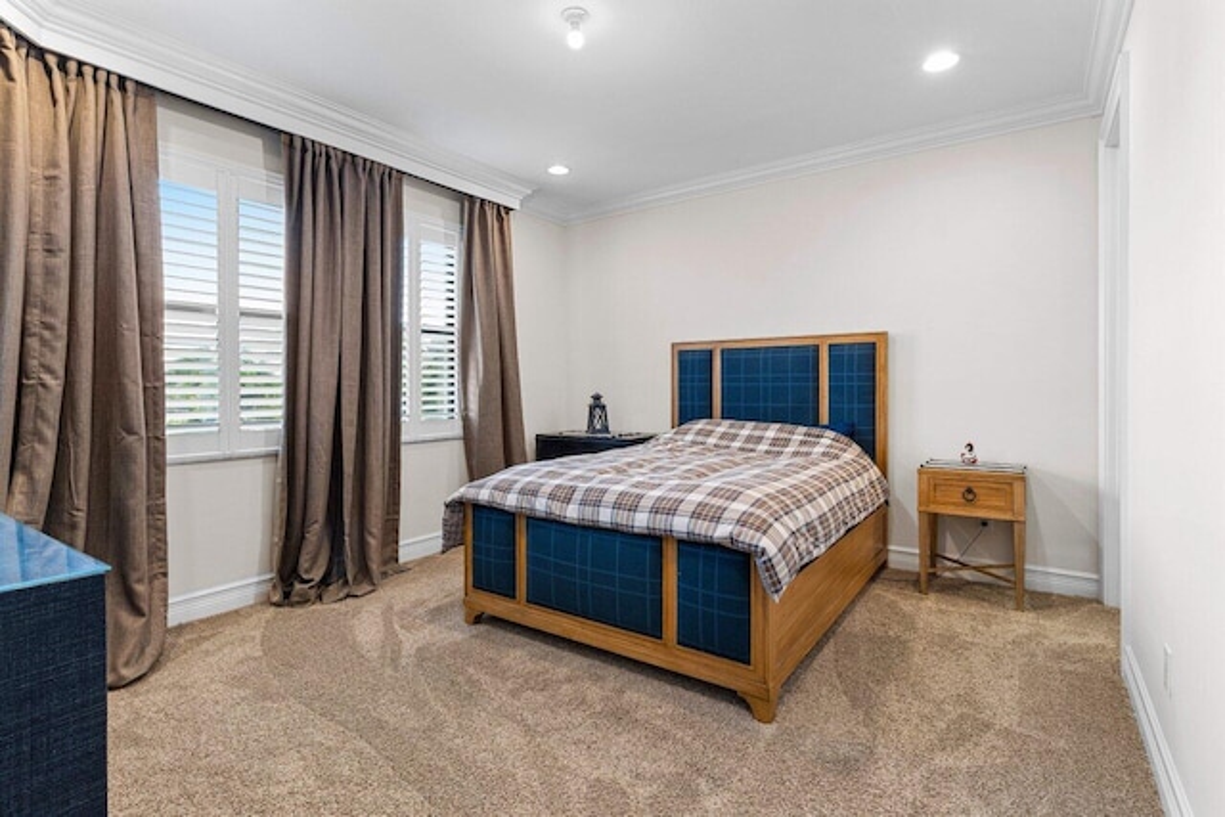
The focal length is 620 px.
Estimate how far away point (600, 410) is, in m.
4.854
